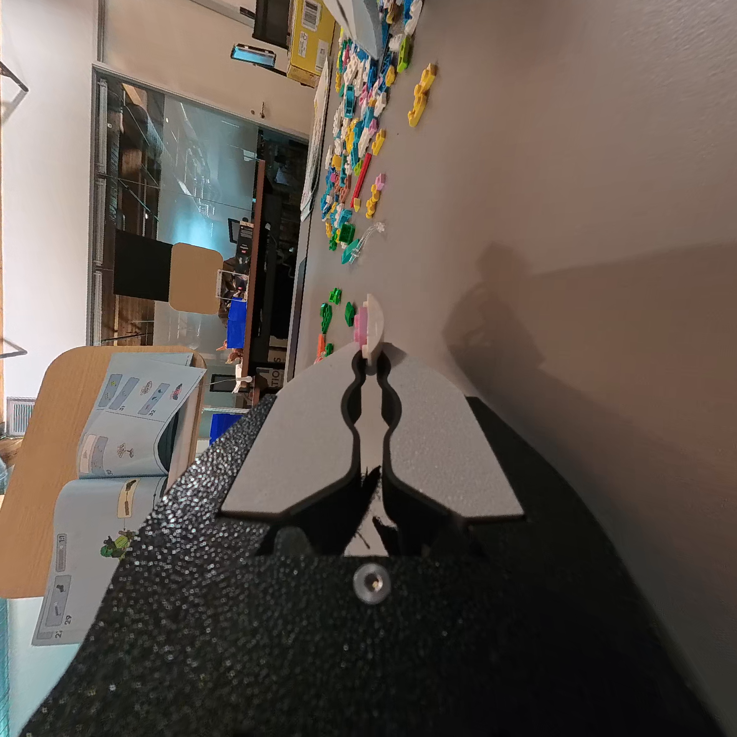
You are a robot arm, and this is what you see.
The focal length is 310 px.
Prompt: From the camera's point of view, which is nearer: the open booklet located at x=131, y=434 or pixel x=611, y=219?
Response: Pixel x=611, y=219

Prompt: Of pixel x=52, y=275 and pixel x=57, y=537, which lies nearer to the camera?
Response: Pixel x=57, y=537

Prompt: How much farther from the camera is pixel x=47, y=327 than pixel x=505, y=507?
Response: 305.1 cm

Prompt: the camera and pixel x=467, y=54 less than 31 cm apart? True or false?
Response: True

